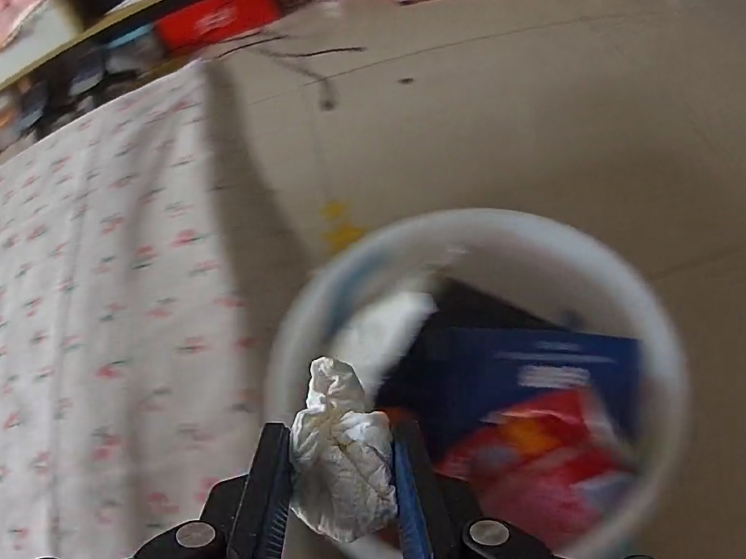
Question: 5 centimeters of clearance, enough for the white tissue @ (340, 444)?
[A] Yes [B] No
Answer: A

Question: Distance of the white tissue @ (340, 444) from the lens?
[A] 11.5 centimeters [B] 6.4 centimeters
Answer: A

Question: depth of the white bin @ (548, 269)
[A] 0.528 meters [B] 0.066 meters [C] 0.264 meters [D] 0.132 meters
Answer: C

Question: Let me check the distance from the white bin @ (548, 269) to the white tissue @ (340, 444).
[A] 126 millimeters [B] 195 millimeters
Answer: B

